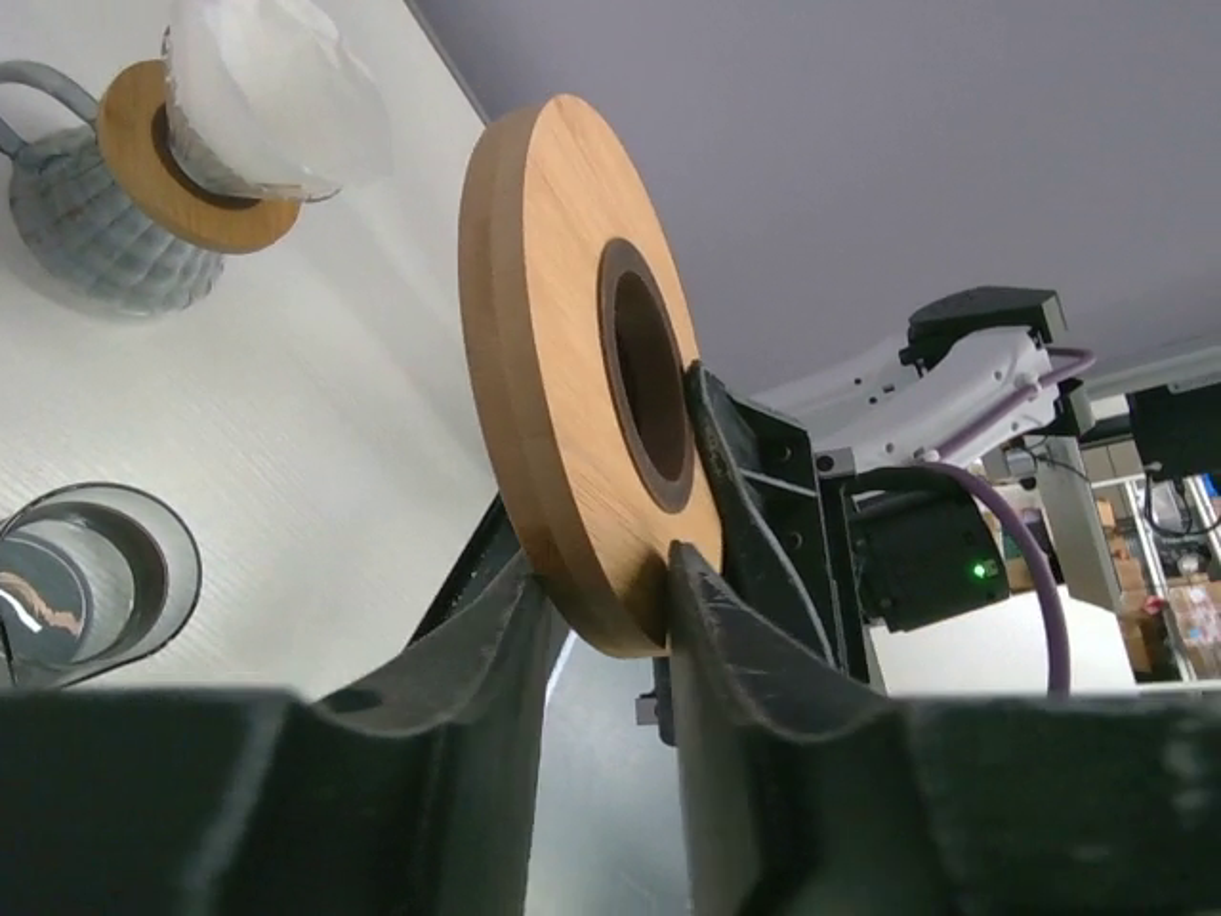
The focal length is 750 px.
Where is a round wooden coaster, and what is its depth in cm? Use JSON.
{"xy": [579, 333], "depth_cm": 13.5}
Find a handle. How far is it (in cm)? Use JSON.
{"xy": [86, 113], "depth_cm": 36.0}
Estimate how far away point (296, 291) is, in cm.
53.2
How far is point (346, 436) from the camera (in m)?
0.54
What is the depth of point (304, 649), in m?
0.47
